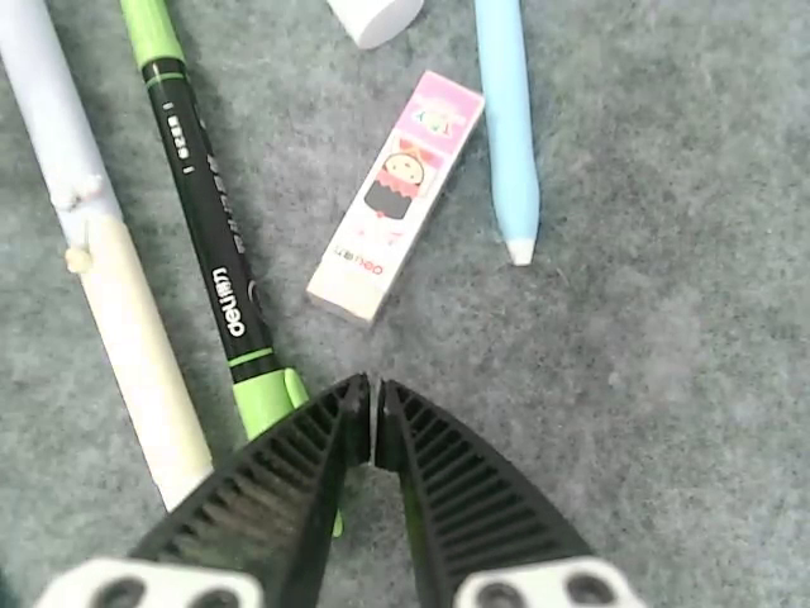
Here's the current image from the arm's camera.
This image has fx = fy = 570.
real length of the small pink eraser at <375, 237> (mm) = 59
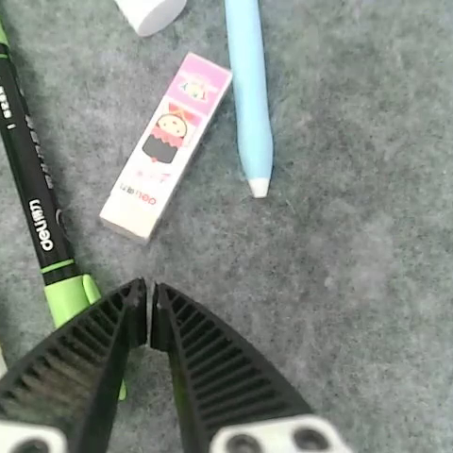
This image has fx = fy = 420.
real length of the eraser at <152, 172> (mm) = 59
